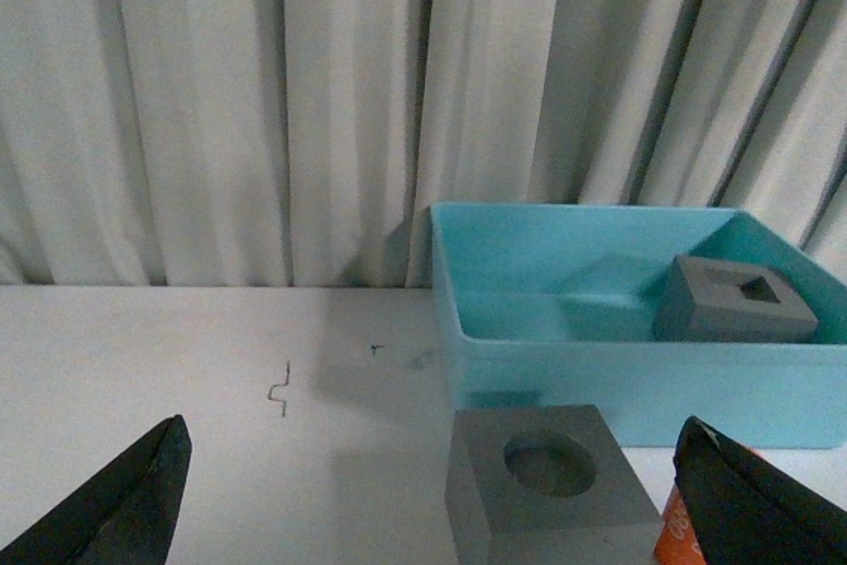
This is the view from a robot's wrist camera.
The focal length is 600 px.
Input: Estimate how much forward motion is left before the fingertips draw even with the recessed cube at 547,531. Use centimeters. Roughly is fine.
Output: Close to 12cm.
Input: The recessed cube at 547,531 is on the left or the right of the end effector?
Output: Right, judging by the image.
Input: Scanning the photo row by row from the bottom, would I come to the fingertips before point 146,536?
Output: No.
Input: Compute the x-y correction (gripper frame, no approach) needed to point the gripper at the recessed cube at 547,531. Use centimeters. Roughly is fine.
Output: Go 8cm right and 17cm down.
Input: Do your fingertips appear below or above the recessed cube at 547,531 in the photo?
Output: The fingertips appear above the recessed cube at 547,531 in the photo.
